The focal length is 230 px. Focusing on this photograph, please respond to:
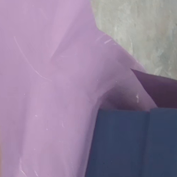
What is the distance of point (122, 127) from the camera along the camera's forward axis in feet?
0.772

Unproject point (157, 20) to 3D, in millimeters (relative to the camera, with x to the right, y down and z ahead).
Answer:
(84, -87, 383)

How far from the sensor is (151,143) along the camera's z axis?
0.731 ft

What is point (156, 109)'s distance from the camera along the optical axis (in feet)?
0.756

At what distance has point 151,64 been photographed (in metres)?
0.367

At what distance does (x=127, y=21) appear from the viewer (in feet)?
1.047

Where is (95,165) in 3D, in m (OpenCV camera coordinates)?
(0.003, 0.065, 0.233)

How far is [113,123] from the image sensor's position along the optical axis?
0.786 ft

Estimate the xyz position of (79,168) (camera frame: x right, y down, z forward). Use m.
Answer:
(-0.010, 0.068, 0.227)

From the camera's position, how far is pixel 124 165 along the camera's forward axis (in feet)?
0.737

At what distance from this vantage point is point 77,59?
0.752 ft

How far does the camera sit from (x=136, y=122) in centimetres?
23.4
